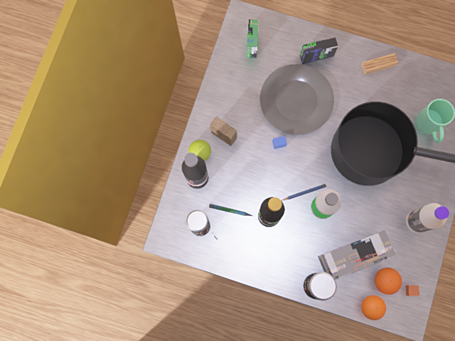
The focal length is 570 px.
Estimate how far from the lens pixel (x=243, y=27) is. In m, please. 1.61 meters
the depth at the block @ (x=279, y=142), in m? 1.51 meters
Which is further into the scene, pixel (x=434, y=56) or the plate @ (x=296, y=99)? Pixel (x=434, y=56)
What's the range from the camera to the mug @ (x=438, y=114), in m? 1.55 meters
Does pixel (x=168, y=280) or pixel (x=194, y=148) sit farther from the camera? Pixel (x=168, y=280)
